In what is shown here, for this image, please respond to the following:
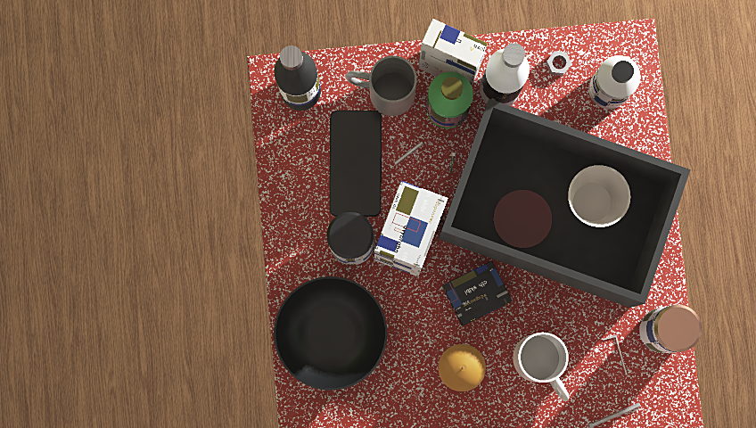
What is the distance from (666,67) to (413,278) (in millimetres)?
1185

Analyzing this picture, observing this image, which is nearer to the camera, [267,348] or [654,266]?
[654,266]

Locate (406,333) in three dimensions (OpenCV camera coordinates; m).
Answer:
(0.041, 0.175, 2.071)

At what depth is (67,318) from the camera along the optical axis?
2977 millimetres

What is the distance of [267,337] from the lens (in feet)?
9.748

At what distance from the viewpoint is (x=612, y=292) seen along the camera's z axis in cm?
195.7

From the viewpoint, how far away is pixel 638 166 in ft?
6.648

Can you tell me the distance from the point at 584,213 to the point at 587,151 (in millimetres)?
97

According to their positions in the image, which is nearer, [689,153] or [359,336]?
[359,336]

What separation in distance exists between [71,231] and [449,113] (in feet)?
4.152

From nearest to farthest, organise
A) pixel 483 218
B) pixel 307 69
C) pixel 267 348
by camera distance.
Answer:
pixel 307 69 → pixel 483 218 → pixel 267 348

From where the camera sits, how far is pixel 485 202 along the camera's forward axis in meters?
2.089

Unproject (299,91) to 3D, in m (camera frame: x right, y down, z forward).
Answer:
(-0.109, -0.172, 1.971)

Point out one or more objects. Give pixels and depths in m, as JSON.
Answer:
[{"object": "box", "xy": [450, 52], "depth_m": 1.948}, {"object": "mug", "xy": [389, 85], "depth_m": 2.109}]

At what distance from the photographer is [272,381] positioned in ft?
9.714

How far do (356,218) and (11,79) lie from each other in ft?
4.412

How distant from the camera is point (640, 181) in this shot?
2.092m

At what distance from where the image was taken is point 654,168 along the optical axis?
2005mm
